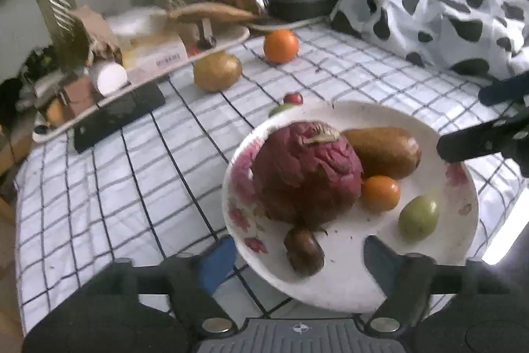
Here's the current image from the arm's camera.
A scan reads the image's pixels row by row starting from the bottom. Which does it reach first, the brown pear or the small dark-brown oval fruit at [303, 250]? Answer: the small dark-brown oval fruit
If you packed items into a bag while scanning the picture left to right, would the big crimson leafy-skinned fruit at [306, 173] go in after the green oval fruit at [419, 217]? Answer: no
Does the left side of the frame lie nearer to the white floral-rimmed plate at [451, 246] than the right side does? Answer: no
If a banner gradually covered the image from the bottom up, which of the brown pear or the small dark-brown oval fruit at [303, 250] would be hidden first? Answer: the small dark-brown oval fruit
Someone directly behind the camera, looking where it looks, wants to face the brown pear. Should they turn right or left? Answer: right
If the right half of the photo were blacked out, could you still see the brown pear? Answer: no
